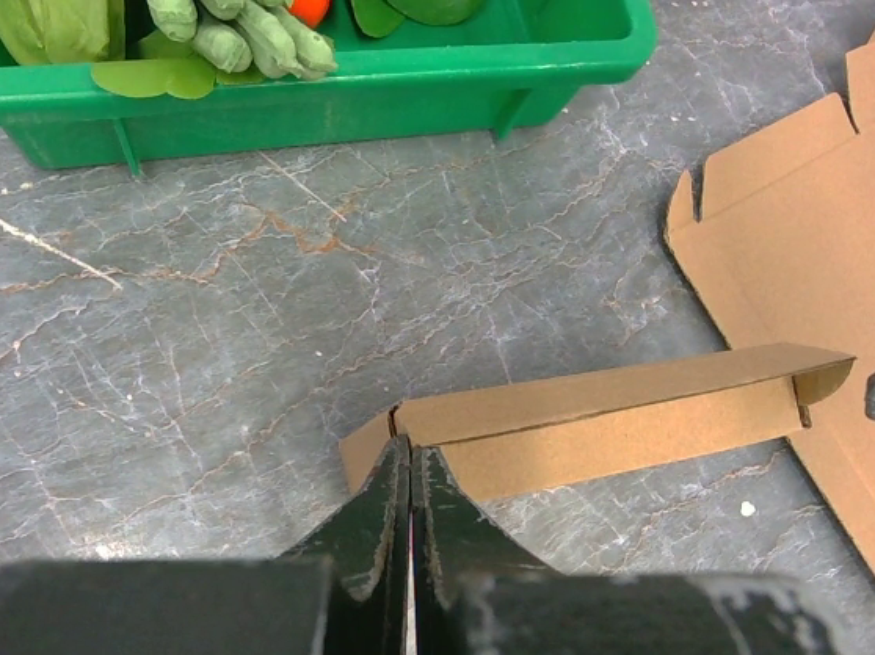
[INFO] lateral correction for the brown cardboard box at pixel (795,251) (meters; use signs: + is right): +0.19
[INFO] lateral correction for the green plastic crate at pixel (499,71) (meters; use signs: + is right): +0.03
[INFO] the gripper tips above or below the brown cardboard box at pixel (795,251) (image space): below
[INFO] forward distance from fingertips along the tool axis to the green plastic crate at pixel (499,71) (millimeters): 136
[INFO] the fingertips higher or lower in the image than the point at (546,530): higher
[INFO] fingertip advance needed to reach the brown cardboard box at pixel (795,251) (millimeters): 165
